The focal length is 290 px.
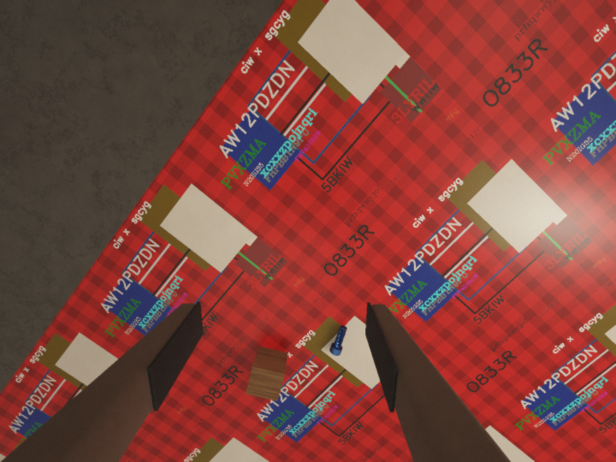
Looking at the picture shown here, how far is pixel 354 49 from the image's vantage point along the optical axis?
18.6cm

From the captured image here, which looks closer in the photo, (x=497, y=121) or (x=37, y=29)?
(x=497, y=121)

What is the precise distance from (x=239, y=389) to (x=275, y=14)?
0.924 ft

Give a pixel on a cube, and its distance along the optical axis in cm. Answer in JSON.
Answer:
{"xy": [267, 373], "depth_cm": 21.4}

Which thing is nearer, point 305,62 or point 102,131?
point 305,62

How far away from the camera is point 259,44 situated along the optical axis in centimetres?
18.6

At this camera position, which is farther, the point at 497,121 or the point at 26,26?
the point at 26,26

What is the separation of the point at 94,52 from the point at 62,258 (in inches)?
30.93

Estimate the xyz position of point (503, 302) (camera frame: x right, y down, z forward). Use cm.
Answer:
(15.1, 5.5, 22.4)

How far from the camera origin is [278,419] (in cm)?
25.3

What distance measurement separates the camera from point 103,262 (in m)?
0.222

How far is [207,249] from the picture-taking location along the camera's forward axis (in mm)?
219

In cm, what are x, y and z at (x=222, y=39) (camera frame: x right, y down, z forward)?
(-28.9, -64.3, 97.6)

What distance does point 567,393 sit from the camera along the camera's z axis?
242mm

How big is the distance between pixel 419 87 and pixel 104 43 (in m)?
1.227

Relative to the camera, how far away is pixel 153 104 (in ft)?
3.368

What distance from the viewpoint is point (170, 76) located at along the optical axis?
100.5 cm

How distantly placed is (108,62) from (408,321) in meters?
1.266

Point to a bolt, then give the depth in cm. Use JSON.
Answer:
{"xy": [338, 341], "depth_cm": 22.6}
